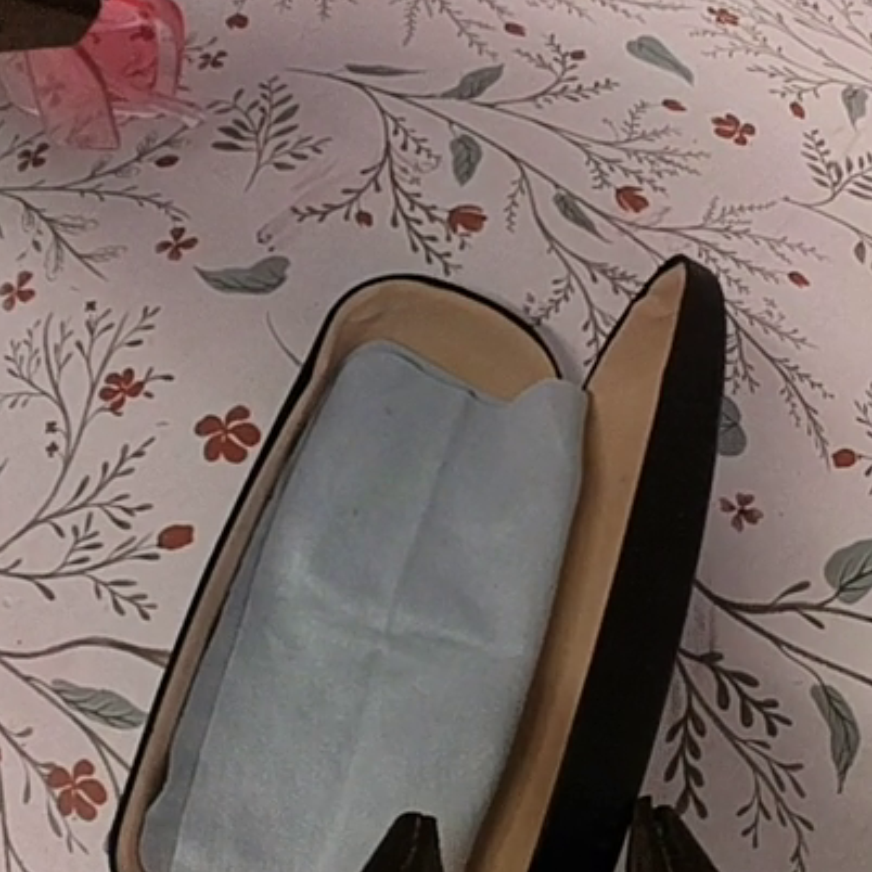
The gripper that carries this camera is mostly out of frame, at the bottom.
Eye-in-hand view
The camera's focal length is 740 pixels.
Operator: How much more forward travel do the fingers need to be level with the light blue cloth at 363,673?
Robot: Around 0.057 meters forward.
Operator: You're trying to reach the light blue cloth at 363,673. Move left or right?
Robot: I'd say left.
